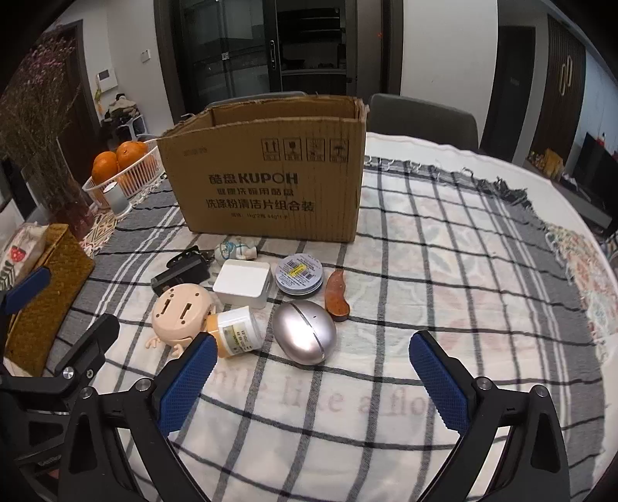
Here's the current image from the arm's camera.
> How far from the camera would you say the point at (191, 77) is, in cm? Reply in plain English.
Relative to the camera, the point at (191, 77) sits at a depth of 114.5 cm.
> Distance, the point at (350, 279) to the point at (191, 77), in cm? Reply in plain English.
The straight-line distance between the point at (350, 279) and the point at (191, 77) is 187.9 cm.
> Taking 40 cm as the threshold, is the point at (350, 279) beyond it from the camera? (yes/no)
No.
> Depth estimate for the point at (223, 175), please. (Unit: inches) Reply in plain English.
Measured from the camera, the point at (223, 175) is 9.2 in away.
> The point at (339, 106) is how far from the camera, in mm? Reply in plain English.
The point at (339, 106) sits 278 mm from the camera.
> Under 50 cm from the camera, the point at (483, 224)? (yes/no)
Yes.
